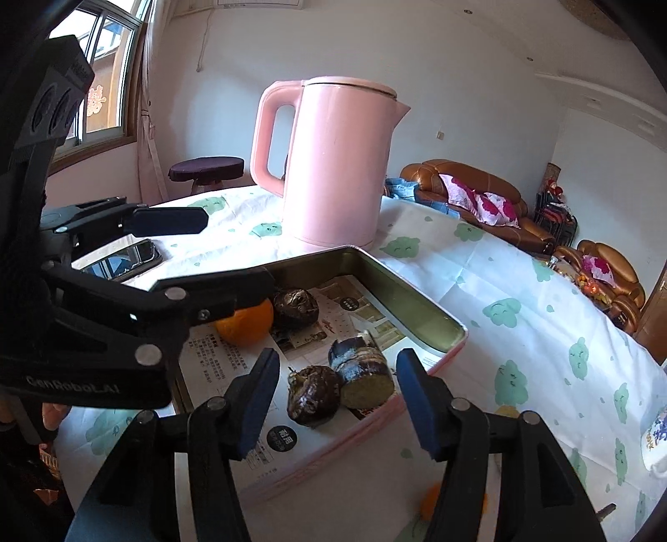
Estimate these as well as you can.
Subtracting the depth of the point at 374,405 from that of the point at 267,213 gives 25.1 centimeters.
The image puts the point at 498,445 at a depth of 5.9 centimeters.
The range from the camera to the point at 197,123 is 168.0 centimeters.
